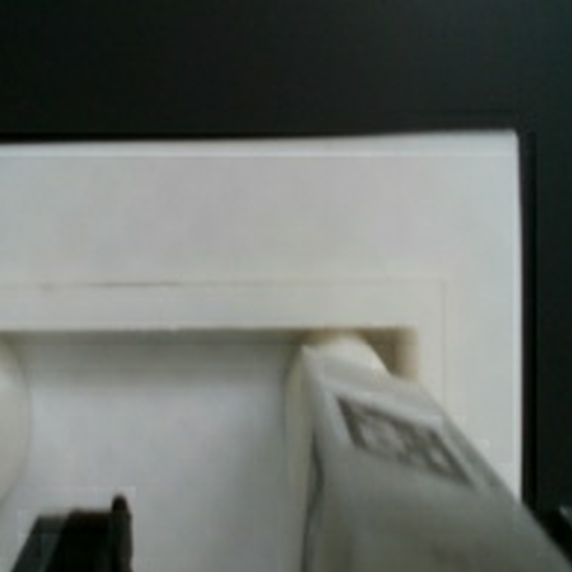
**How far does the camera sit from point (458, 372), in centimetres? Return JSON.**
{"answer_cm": 12.5}

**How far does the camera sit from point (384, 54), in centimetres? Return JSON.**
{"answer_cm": 14.9}

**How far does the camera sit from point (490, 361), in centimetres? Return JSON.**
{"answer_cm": 12.5}

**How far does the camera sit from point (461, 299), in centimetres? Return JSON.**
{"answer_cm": 12.4}

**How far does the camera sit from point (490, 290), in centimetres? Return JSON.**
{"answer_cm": 12.4}

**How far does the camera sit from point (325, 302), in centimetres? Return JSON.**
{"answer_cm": 12.4}

